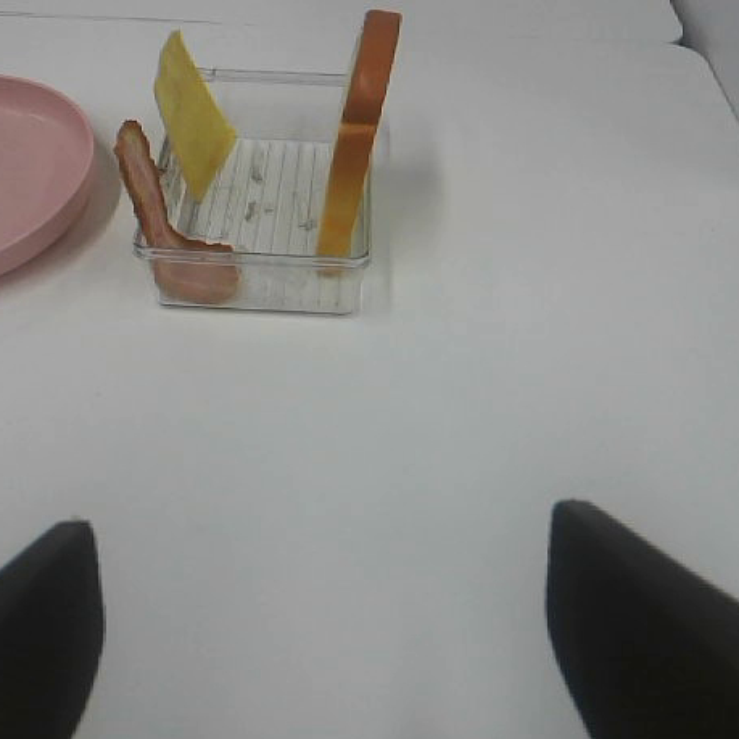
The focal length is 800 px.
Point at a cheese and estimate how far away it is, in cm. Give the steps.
Position in the image: (200, 129)
Edges: (166, 43), (215, 170)
Apparent size = √((215 − 166)² + (170 − 43)²) = 136 px
Real size ≈ 8.7 cm
Depth = focal length × real size / apparent size = 800 × 8.7 / 136 = 51.2 cm
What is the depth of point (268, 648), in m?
0.349
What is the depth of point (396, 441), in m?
0.419
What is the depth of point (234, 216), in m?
0.533
